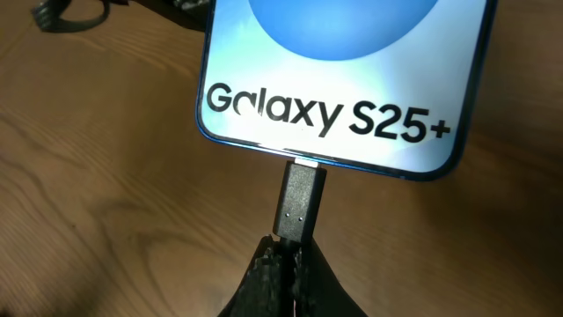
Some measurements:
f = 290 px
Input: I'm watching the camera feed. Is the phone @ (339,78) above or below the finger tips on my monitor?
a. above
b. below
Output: a. above
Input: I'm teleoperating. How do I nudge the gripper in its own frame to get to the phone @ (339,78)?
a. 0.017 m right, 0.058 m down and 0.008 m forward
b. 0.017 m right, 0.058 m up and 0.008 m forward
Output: b. 0.017 m right, 0.058 m up and 0.008 m forward
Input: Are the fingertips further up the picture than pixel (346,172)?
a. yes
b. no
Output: b. no
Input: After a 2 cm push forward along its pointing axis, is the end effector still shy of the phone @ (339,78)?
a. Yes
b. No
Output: b. No
